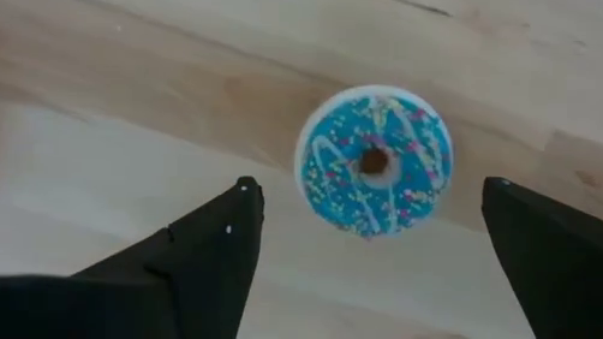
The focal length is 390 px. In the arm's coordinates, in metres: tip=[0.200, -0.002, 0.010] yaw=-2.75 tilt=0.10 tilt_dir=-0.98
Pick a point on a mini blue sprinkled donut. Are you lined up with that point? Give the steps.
Mini blue sprinkled donut: at (374, 161)
Where the gripper would land: (371, 185)
Gap right in the image ≈ 0.001 m
Gap up in the image ≈ 0.007 m
Image right, in the arm's axes = (cos(yaw), sin(yaw)) = (cos(-2.75), sin(-2.75)) = (-0.924, -0.382)
Image up, in the arm's axes = (-sin(yaw), cos(yaw)) = (0.382, -0.924)
Move = gap right × image right + gap up × image up = 0.001 × (-0.924, -0.382) + 0.007 × (0.382, -0.924) = (0.002, -0.007) m
New position = tip + move = (0.200, -0.002) + (0.002, -0.007) = (0.202, -0.009) m
Length of the move = √(0.002² + (-0.007)²) = 0.007 m
Lined up (within 0.02 m)? 0.007 < 0.02, so yes
